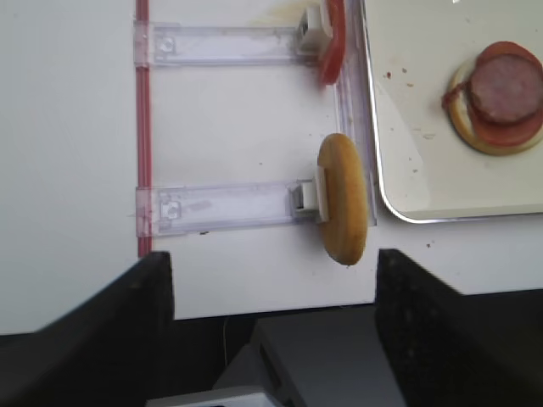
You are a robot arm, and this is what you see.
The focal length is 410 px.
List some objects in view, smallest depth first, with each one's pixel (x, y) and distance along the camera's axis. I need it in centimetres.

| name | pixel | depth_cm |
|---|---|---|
| red plastic piece | [330, 66] | 31.4 |
| white plastic block | [315, 30] | 32.2 |
| clear plastic rail | [160, 212] | 32.6 |
| toy mini pizza | [493, 101] | 33.9 |
| red strip | [142, 75] | 34.3 |
| clear plastic rail | [165, 44] | 34.9 |
| white tray | [428, 173] | 35.6 |

